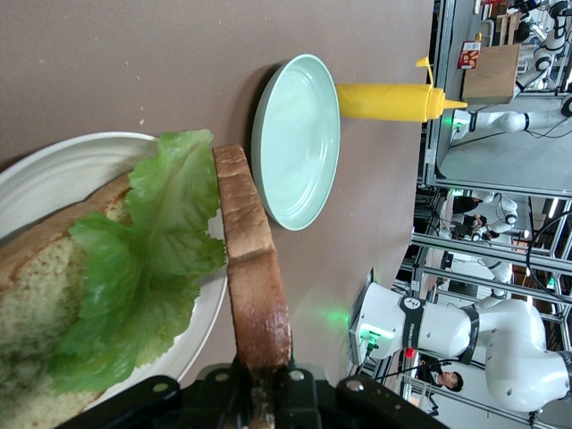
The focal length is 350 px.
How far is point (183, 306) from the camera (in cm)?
20.3
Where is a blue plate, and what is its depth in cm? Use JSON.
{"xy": [295, 154], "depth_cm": 43.4}
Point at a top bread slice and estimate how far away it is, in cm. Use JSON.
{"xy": [42, 263], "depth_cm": 15.5}
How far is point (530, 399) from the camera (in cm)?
84.1
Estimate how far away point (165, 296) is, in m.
0.20
